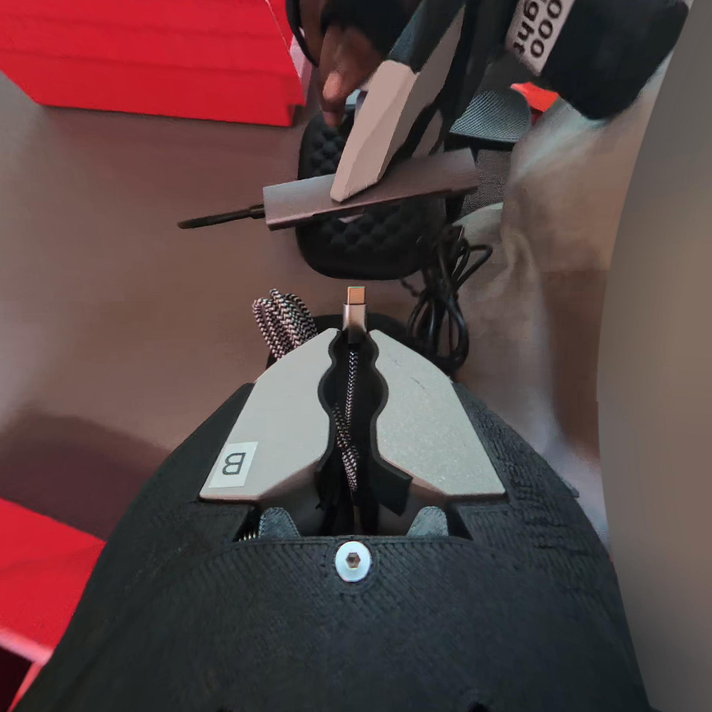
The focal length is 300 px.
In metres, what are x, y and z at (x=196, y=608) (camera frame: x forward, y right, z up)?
(0.044, -0.024, -0.037)

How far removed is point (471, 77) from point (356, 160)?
10.0 centimetres

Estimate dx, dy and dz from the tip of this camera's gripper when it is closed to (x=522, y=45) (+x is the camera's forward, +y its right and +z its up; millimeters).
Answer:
(28, 96, 169)

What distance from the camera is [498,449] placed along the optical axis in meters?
0.073

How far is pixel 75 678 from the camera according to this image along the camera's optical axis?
41mm

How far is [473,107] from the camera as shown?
383 millimetres

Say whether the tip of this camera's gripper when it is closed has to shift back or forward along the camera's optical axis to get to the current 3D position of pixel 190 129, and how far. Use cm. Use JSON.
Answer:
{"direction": "forward", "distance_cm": 16.3}

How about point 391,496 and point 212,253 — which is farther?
point 212,253

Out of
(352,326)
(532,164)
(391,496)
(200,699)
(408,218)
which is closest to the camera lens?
(200,699)

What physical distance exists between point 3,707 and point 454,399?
12.23 inches

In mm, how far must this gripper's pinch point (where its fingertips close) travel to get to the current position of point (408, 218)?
172

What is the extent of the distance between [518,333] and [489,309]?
0.097 ft

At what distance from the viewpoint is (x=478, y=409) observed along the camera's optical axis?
8.5 centimetres

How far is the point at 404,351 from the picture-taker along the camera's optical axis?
11.0cm

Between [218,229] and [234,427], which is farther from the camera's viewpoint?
[218,229]

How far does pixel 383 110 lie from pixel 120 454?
0.925 ft

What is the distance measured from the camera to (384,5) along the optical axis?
130 millimetres

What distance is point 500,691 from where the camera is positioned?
0.122 feet

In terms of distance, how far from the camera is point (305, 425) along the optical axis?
8.0 centimetres

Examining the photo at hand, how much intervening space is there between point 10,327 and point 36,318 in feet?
0.069

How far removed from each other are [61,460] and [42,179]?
0.884ft

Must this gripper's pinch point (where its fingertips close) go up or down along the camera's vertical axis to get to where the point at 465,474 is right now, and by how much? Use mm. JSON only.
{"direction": "down", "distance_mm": 36}

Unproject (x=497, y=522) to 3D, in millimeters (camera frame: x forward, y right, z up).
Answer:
(58, 28, -33)

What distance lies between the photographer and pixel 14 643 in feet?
0.376

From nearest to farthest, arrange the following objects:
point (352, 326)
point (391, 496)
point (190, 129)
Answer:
point (391, 496)
point (352, 326)
point (190, 129)

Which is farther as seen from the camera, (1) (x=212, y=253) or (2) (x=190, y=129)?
(2) (x=190, y=129)

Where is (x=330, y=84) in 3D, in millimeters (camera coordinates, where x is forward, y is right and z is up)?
(140, -12, 127)
